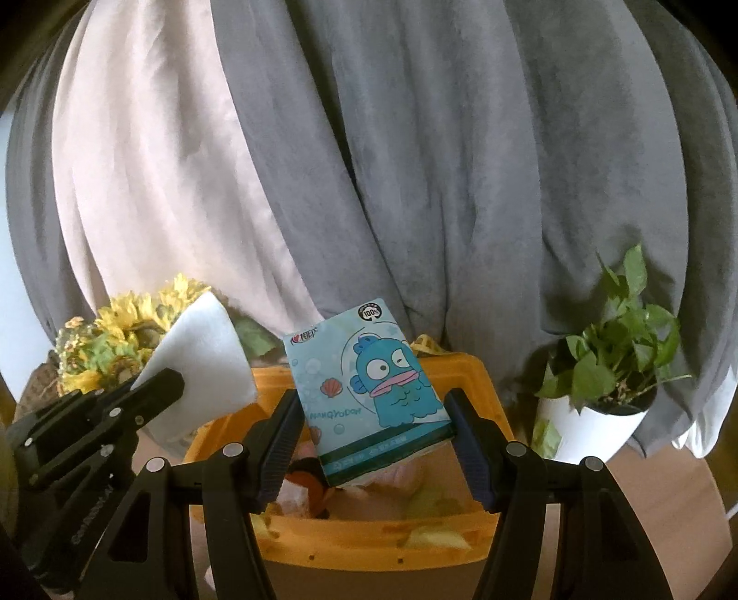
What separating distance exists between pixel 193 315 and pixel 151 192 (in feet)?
1.01

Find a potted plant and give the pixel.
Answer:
(613, 365)

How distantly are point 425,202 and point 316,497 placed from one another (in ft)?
0.99

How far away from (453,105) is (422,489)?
42.0cm

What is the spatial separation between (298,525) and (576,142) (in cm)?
42.6

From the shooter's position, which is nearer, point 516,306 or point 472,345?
point 516,306

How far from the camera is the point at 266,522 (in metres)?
0.15

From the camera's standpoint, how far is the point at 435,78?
0.22 metres

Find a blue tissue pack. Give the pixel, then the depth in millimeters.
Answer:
[369, 392], 106 millimeters

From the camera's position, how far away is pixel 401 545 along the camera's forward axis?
0.14m

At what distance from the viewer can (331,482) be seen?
0.09 metres

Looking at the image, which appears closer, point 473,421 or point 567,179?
point 473,421

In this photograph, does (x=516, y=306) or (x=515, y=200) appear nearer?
(x=515, y=200)

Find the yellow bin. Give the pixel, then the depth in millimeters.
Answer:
(465,369), 286 millimeters

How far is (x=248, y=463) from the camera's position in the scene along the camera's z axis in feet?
0.23

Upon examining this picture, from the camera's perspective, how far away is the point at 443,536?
0.13 m

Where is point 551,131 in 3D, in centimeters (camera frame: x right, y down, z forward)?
(20.2, -21.0, 22.2)

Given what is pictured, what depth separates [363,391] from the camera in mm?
107

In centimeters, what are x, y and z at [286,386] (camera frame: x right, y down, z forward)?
(-9.8, 7.8, 30.5)

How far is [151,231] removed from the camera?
311 mm
